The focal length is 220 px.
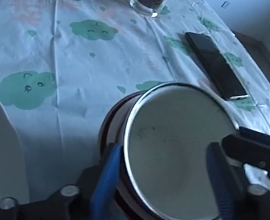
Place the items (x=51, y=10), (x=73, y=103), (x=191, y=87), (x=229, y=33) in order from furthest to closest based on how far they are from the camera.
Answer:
(x=229, y=33) > (x=51, y=10) > (x=73, y=103) > (x=191, y=87)

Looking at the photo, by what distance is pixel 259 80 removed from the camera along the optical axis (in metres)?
0.45

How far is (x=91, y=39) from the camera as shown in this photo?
0.944 feet

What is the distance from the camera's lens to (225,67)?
388 millimetres

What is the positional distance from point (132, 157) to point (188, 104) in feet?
0.21

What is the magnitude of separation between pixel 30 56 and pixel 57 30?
6.2cm

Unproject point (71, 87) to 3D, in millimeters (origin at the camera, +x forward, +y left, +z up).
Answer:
(229, 68, 23)

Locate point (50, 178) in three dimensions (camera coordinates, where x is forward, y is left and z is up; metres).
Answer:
(0.169, 0.072, -0.057)

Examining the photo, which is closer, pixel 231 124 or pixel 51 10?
pixel 231 124

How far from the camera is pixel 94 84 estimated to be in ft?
0.80

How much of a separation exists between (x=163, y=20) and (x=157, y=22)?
0.083 feet

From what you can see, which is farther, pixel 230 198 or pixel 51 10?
pixel 51 10

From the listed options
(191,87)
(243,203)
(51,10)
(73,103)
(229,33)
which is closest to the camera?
(243,203)

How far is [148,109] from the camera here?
0.17 meters

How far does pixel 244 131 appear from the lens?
0.17 metres

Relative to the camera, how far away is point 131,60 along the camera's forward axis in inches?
11.66

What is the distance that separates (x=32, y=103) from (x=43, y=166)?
62mm

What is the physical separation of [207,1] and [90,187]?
2497mm

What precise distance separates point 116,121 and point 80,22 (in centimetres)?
21.4

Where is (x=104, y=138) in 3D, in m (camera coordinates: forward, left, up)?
(0.142, 0.020, -0.018)

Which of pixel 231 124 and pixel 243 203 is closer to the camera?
pixel 243 203

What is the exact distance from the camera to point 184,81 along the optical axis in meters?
0.32

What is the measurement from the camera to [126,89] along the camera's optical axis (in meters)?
0.26
